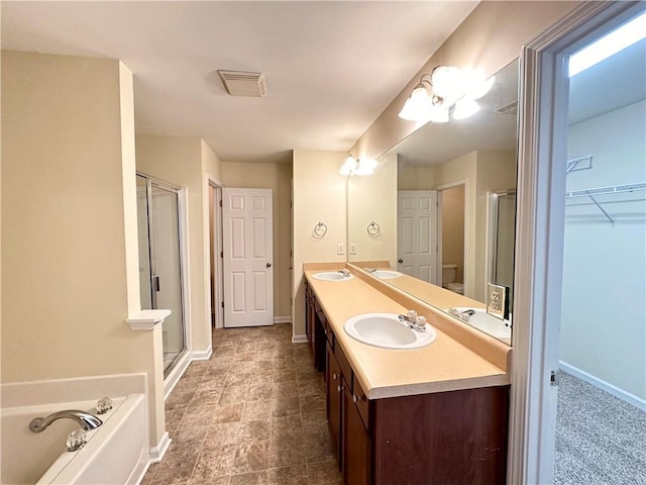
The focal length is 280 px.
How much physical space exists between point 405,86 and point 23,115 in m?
2.18

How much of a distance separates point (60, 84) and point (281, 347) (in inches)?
114

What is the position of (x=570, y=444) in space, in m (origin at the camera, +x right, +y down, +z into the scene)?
(1.52, 1.24, 1.71)

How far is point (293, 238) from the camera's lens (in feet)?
11.0

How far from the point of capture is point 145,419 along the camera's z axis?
166 cm

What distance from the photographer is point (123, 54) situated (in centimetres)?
150

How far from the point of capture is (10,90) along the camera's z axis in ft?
4.79

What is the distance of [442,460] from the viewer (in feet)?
3.38

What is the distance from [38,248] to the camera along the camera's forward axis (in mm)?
1508

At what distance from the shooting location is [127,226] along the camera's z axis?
5.29 ft

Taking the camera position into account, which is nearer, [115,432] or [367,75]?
[115,432]

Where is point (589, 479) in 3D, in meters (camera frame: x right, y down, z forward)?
(1.41, 1.25, 1.47)

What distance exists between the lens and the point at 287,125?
2527 mm

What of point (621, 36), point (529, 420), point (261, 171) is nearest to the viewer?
point (529, 420)

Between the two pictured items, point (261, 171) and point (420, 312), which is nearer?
point (420, 312)

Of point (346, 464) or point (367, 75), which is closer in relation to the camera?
point (346, 464)

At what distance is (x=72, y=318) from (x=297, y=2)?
1.97 metres

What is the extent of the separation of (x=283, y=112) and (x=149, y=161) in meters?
1.56

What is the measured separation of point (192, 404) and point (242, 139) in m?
2.48

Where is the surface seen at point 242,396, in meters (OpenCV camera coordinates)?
(-0.67, 1.28, 2.31)

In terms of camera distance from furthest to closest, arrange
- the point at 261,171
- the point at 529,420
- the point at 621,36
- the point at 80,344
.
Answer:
the point at 261,171
the point at 80,344
the point at 621,36
the point at 529,420

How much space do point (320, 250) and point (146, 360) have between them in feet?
6.79

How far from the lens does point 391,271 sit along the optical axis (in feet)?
7.59
